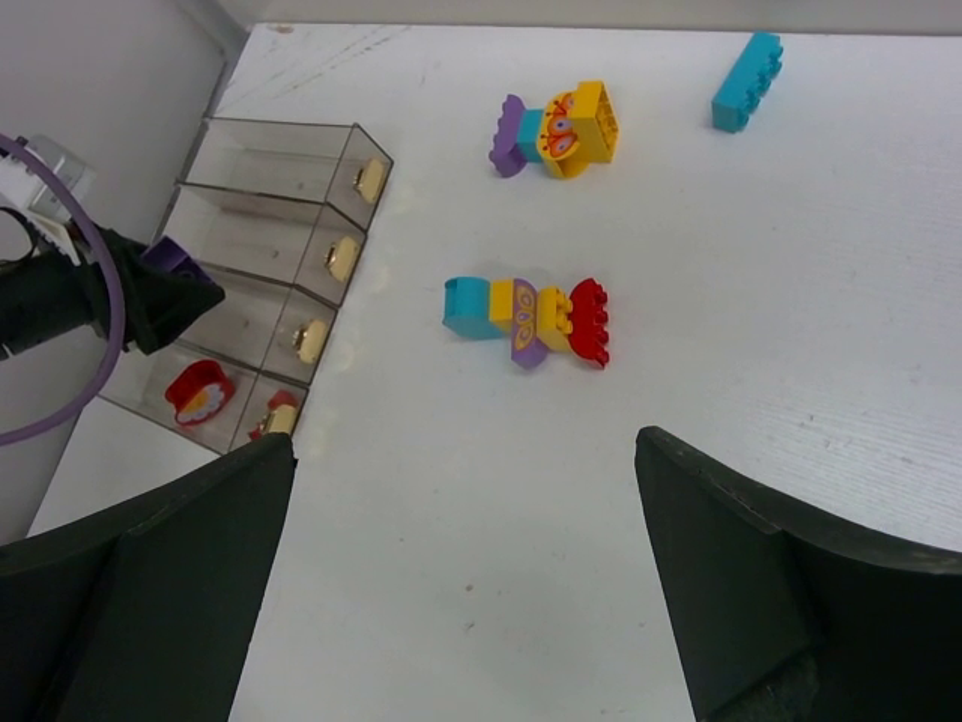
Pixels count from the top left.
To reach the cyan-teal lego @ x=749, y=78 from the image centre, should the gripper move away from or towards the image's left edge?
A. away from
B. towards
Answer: A
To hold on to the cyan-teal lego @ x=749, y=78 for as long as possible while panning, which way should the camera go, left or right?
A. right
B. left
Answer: A
